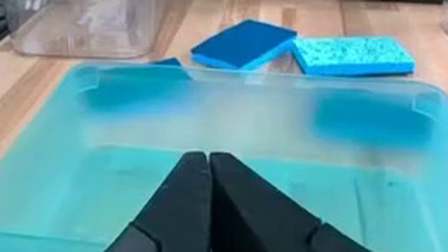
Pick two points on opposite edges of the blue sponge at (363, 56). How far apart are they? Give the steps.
Actual span: about 10.9 cm
Edge pixels: (296, 56), (411, 56)
Apparent span = 411 - 296 = 115 px
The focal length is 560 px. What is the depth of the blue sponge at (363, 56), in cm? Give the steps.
Depth = focal length * actual span / apparent span = 560 * 10.9 / 115 = 53.1 cm
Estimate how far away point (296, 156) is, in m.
0.410
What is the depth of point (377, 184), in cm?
37.9
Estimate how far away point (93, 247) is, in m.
0.242
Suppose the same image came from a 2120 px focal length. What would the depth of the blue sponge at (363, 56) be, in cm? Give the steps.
Depth = focal length * actual span / apparent span = 2120 * 10.9 / 115 = 200.9 cm
